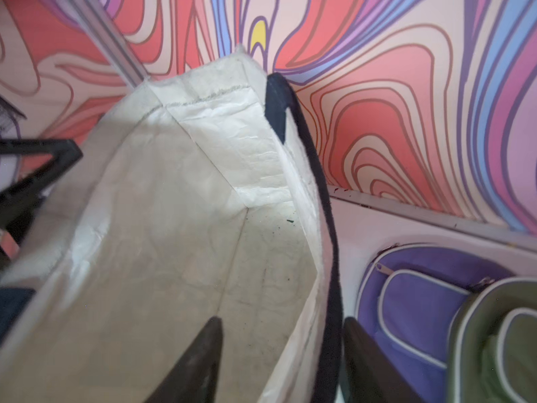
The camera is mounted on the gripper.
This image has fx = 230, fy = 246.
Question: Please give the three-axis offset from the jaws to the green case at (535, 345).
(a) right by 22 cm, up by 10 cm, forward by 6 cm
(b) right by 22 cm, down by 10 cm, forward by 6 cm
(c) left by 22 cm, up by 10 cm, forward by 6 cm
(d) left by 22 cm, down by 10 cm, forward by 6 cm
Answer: b

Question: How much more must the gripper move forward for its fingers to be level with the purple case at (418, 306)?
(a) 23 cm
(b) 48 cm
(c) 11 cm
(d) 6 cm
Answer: c

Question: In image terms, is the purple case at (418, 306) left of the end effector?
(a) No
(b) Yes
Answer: a

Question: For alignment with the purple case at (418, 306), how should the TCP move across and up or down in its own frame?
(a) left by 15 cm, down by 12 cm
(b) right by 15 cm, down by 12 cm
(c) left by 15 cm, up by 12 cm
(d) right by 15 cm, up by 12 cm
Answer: b

